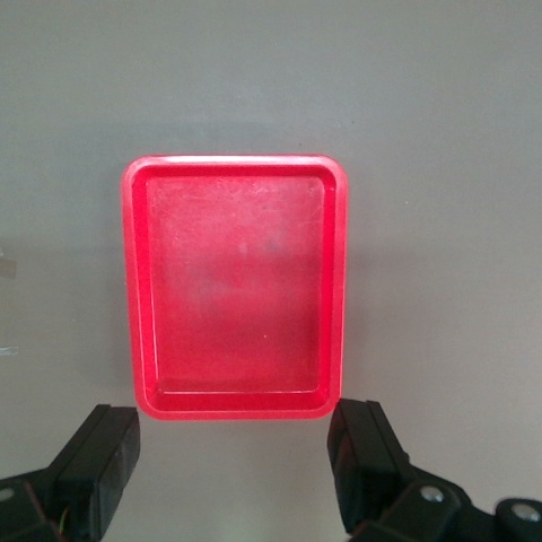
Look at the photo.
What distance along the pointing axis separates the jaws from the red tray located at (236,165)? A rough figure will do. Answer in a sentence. The axial distance from the jaws to the red tray located at (236,165) is 36 cm.
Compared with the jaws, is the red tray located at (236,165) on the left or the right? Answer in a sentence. The side of the gripper that the red tray located at (236,165) is on is the left.
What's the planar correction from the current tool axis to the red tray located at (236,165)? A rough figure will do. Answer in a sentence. Aligning the claw with the red tray located at (236,165) in the gripper frame takes 2 cm to the left and 14 cm up.
